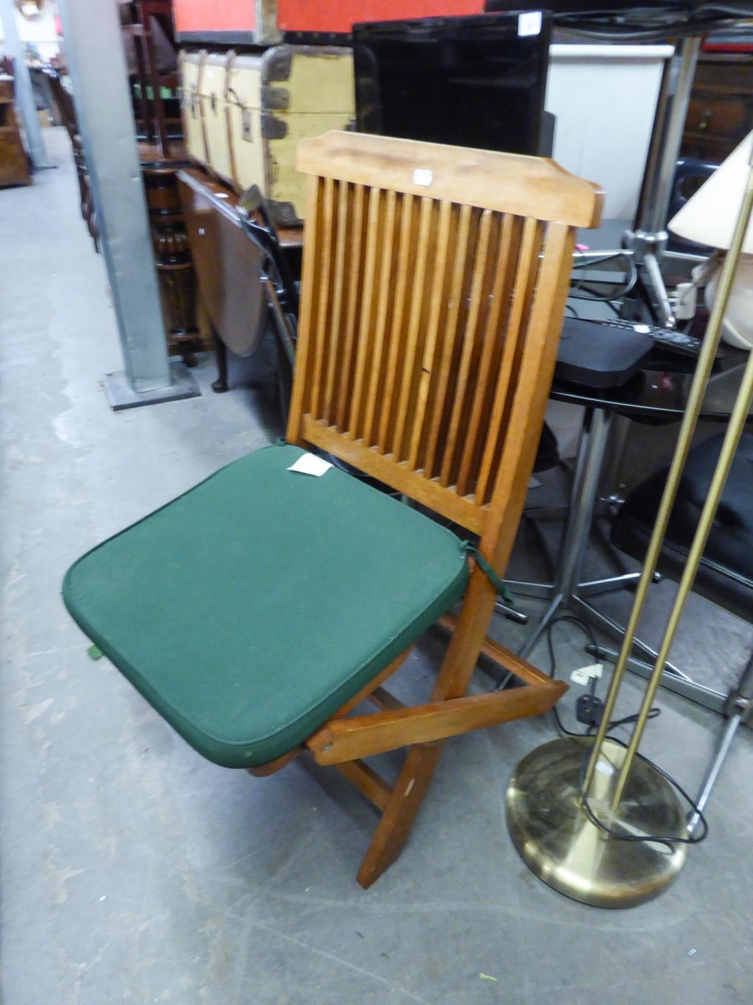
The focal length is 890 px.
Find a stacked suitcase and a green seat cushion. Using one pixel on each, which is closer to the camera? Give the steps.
Stacked suitcase: at (264, 114), depth ≈ 167.4 cm
Green seat cushion: at (265, 602), depth ≈ 100.0 cm
Compare the depths: 100.0 < 167.4
Answer: green seat cushion
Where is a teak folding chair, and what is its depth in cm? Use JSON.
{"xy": [341, 543], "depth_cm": 107.7}
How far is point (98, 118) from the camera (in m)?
1.984
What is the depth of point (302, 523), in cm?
110.9
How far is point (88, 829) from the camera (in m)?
1.227
